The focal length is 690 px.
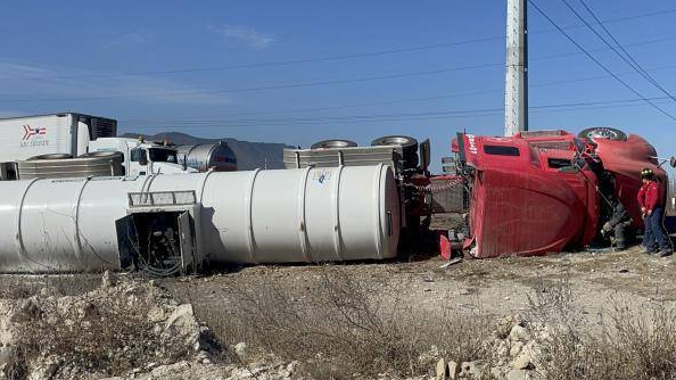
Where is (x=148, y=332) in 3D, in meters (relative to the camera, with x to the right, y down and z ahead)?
(-1.74, 1.31, 6.38)

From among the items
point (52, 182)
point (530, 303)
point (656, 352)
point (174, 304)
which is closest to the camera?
point (656, 352)

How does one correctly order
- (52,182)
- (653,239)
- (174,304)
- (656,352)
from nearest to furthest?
(656,352)
(174,304)
(653,239)
(52,182)

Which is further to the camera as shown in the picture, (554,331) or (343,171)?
(343,171)

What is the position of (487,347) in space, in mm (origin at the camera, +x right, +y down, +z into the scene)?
(1152, 1214, 5291)

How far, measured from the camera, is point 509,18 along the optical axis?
17964mm

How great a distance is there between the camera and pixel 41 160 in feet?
52.8

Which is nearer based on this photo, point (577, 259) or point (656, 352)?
point (656, 352)

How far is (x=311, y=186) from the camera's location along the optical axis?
12735mm

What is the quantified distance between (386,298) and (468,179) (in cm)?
421

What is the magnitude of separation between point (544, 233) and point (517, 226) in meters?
0.50

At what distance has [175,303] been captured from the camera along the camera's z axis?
7.59 m

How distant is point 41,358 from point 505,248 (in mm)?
8389

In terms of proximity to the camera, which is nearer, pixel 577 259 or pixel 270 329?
pixel 270 329

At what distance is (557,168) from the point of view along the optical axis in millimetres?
12462

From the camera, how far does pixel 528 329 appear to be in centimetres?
550

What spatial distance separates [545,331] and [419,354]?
1004 millimetres

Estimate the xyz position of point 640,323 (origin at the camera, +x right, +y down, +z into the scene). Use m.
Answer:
(2.24, 0.99, 5.07)

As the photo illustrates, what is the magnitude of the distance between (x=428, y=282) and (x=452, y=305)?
77.0 inches

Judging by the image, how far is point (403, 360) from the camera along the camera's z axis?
5.23m

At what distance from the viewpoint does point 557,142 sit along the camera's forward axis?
13527 mm

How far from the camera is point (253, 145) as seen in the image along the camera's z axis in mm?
37074

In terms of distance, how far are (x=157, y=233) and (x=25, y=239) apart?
102 inches
